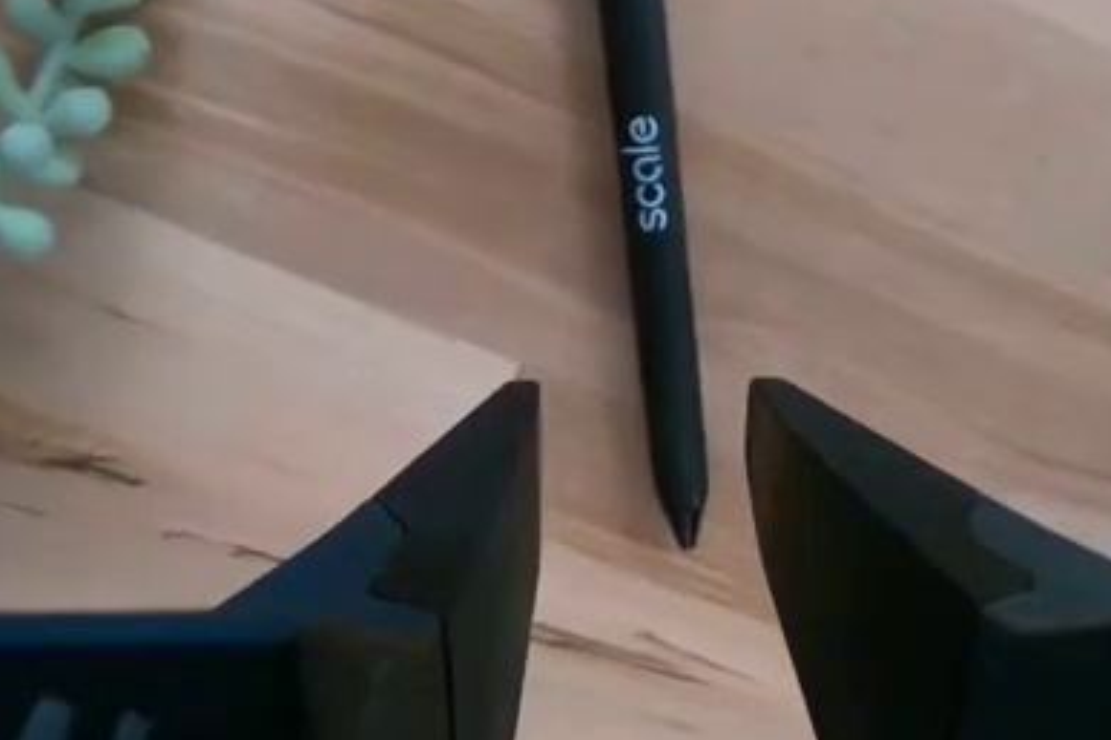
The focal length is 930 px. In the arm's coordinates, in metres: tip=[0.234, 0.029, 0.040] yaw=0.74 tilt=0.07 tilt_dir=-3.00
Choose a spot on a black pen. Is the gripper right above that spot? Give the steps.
Black pen: pixel (673, 368)
Going straight down, the gripper lands at: (648, 285)
Gap right in the image ≈ 0.005 m
Gap up in the image ≈ -0.015 m
Image right, in the arm's axes = (cos(yaw), sin(yaw)) = (cos(0.74), sin(0.74)) = (0.738, 0.674)
Image up, in the arm's axes = (-sin(yaw), cos(yaw)) = (-0.674, 0.738)
Move = gap right × image right + gap up × image up = 0.005 × (0.738, 0.674) + (-0.015) × (-0.674, 0.738) = (0.014, -0.008) m
Goal = tip + move = (0.234, 0.029) + (0.014, -0.008) = (0.248, 0.021) m
Distance to move = √(0.014² + (-0.008)²) = 0.016 m
Lined up (within 0.02 m)? 0.016 < 0.02, so yes
